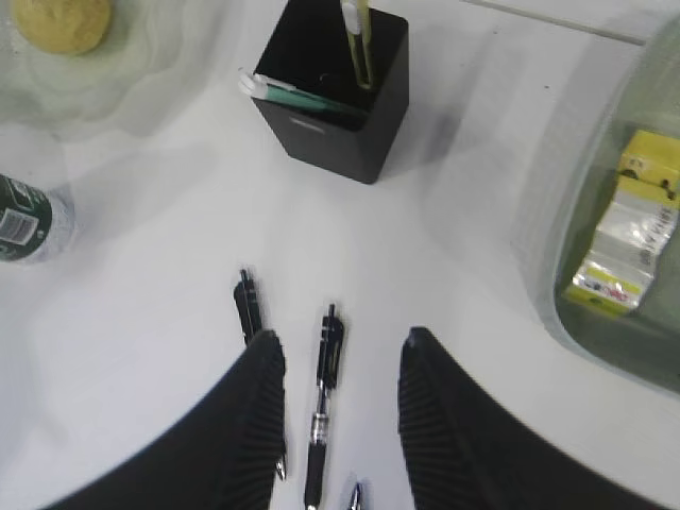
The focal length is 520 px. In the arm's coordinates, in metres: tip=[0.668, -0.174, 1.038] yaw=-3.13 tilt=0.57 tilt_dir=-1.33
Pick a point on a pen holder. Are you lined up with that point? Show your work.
Pen holder: pixel (335, 89)
Where the gripper would land: (383, 315)
Error right in the image ~ -0.033 m
Error up in the image ~ 0.170 m
Image right, in the arm's axes = (cos(yaw), sin(yaw)) = (cos(-3.13), sin(-3.13)) = (-1.000, -0.012)
Image up, in the arm's axes = (-sin(yaw), cos(yaw)) = (0.012, -1.000)
Move = error right * image right + error up * image up = -0.033 * (-1.000, -0.012) + 0.170 * (0.012, -1.000) = (0.035, -0.170) m
Goal = tip + move = (0.668, -0.174) + (0.035, -0.170) = (0.703, -0.344) m
Distance to move = sqrt(0.035**2 + (-0.170)**2) = 0.174 m
Lined up (within 0.02 m)? 0.174 >= 0.02, so no
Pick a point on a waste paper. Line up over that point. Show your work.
Waste paper: pixel (627, 239)
Where the gripper would land: (383, 315)
Error right in the image ~ 0.152 m
Error up in the image ~ 0.046 m
Image right, in the arm's axes = (cos(yaw), sin(yaw)) = (cos(-3.13), sin(-3.13)) = (-1.000, -0.012)
Image up, in the arm's axes = (-sin(yaw), cos(yaw)) = (0.012, -1.000)
Move = error right * image right + error up * image up = 0.152 * (-1.000, -0.012) + 0.046 * (0.012, -1.000) = (-0.151, -0.048) m
Goal = tip + move = (0.668, -0.174) + (-0.151, -0.048) = (0.517, -0.222) m
Distance to move = sqrt((-0.151)**2 + (-0.048)**2) = 0.158 m
Lined up to begin with (within 0.02 m)? 0.158 >= 0.02, so no
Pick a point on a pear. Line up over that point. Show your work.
Pear: pixel (58, 21)
Where the gripper would land: (383, 315)
Error right in the image ~ -0.242 m
Error up in the image ~ 0.226 m
Image right, in the arm's axes = (cos(yaw), sin(yaw)) = (cos(-3.13), sin(-3.13)) = (-1.000, -0.012)
Image up, in the arm's axes = (-sin(yaw), cos(yaw)) = (0.012, -1.000)
Move = error right * image right + error up * image up = -0.242 * (-1.000, -0.012) + 0.226 * (0.012, -1.000) = (0.245, -0.223) m
Goal = tip + move = (0.668, -0.174) + (0.245, -0.223) = (0.913, -0.397) m
Distance to move = sqrt(0.245**2 + (-0.223)**2) = 0.331 m
Lined up to begin with (within 0.02 m)? 0.331 >= 0.02, so no
